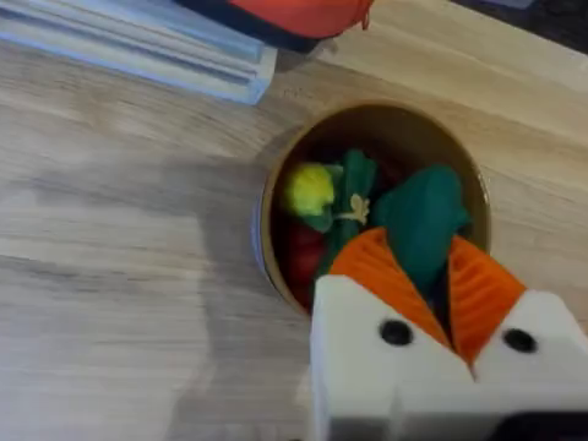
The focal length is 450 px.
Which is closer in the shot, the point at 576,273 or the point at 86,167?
the point at 86,167

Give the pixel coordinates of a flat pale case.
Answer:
(121,44)

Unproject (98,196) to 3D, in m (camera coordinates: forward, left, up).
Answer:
(0.294, 0.128, 0.016)

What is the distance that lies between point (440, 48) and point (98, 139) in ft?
0.934

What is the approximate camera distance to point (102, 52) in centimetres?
29.4

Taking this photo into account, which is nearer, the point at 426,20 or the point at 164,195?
the point at 164,195

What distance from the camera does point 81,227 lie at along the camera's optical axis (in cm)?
29.0

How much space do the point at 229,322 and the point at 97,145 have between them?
14.9 cm

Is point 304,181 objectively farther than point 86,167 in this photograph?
No

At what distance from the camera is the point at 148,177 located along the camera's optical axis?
0.304m

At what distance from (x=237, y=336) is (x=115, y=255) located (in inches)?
3.89

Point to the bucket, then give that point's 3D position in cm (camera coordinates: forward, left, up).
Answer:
(377,115), at (26.0, -4.9, 6.1)

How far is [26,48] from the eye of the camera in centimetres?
28.8

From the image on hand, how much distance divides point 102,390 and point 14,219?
0.395 ft

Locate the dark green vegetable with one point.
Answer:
(420, 214)

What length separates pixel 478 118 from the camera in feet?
1.277

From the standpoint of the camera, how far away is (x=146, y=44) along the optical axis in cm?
28.5

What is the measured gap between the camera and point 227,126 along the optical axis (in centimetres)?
32.3

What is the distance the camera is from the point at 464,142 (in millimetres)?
383

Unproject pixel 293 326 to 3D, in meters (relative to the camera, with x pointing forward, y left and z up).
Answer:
(0.327, 0.000, -0.078)
